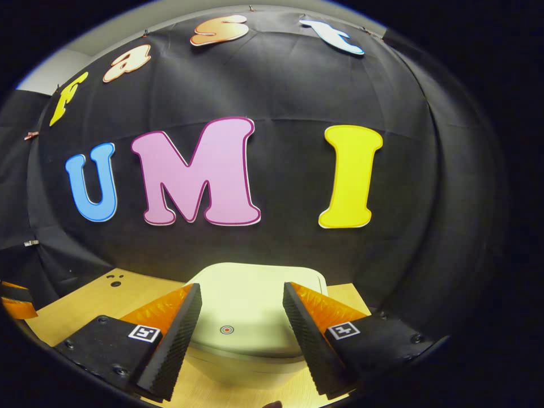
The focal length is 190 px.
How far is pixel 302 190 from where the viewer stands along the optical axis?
1.438 ft

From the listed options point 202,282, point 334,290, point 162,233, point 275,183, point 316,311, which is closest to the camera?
point 316,311

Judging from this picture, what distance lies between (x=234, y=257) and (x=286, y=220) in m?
0.20

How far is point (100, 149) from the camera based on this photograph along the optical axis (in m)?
0.36

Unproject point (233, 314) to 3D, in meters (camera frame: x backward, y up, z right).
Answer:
(-0.169, -0.143, -0.038)

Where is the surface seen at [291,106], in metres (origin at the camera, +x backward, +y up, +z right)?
(-0.376, 0.263, 0.057)

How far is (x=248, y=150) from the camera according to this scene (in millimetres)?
406

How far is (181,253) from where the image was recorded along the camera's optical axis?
512 mm

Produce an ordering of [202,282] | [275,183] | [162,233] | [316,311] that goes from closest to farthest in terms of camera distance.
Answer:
[316,311]
[202,282]
[275,183]
[162,233]

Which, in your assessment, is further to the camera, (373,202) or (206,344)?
(373,202)

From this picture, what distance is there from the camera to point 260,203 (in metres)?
0.45

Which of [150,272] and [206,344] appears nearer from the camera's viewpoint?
[206,344]

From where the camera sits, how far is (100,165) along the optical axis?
0.37 m

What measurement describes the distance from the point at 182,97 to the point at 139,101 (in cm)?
15.5

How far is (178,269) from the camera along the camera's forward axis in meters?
0.55

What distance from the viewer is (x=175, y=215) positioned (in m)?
0.46

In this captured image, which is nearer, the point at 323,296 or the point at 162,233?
the point at 323,296

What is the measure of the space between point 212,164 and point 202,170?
3.1 cm

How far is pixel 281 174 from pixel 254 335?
369 millimetres

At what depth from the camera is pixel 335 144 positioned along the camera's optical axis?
0.40m

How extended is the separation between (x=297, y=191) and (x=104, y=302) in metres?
0.81

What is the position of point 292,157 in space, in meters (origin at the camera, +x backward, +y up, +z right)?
(-0.412, 0.123, 0.051)

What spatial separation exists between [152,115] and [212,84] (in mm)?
193
